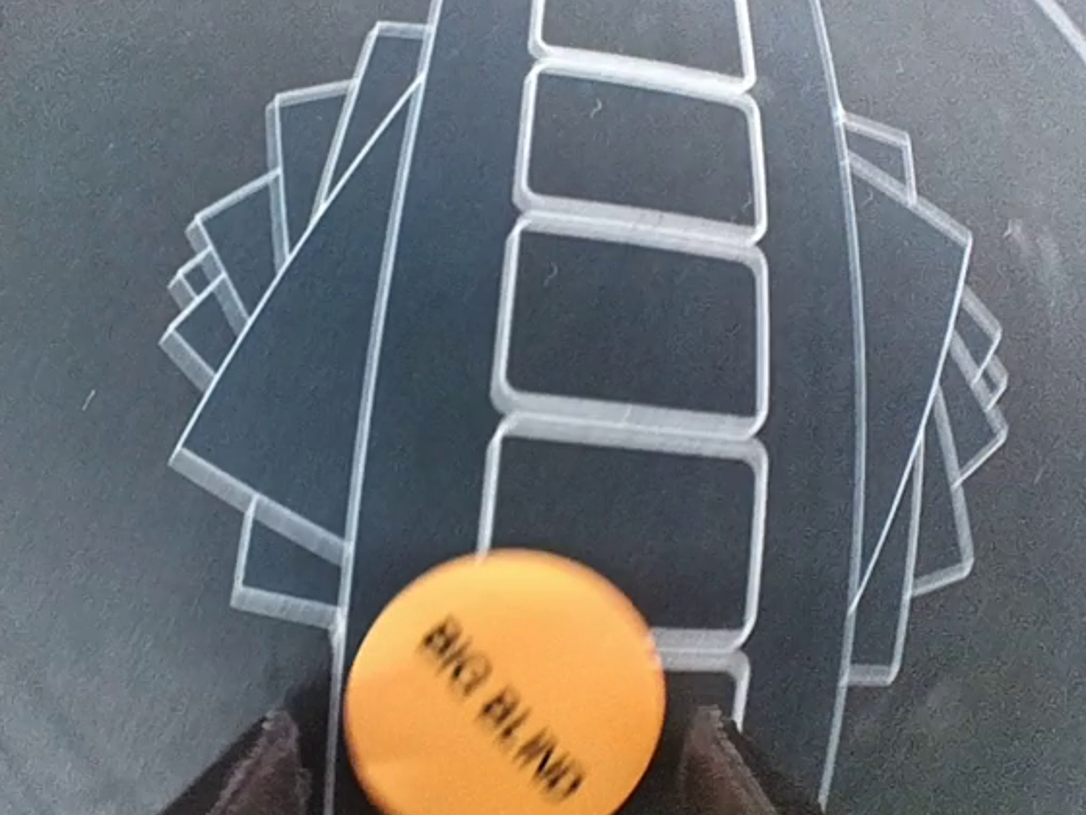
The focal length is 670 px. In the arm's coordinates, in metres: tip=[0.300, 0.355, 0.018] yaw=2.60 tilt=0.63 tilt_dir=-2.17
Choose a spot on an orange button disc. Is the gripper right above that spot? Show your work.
Orange button disc: pixel (505, 687)
Spot straight below the gripper: (492, 755)
Offset right in the image ~ 0.001 m
Offset up in the image ~ 0.014 m
Image right, in the arm's axes = (cos(yaw), sin(yaw)) = (cos(2.60), sin(2.60)) = (-0.857, 0.516)
Image up, in the arm's axes = (-sin(yaw), cos(yaw)) = (-0.516, -0.857)
Move = offset right * image right + offset up * image up = 0.001 * (-0.857, 0.516) + 0.014 * (-0.516, -0.857) = (-0.008, -0.011) m
Goal = tip + move = (0.300, 0.355) + (-0.008, -0.011) = (0.292, 0.344) m
Length of the move = sqrt((-0.008)**2 + (-0.011)**2) = 0.014 m
Lined up (within 0.02 m)? 0.014 < 0.02, so yes
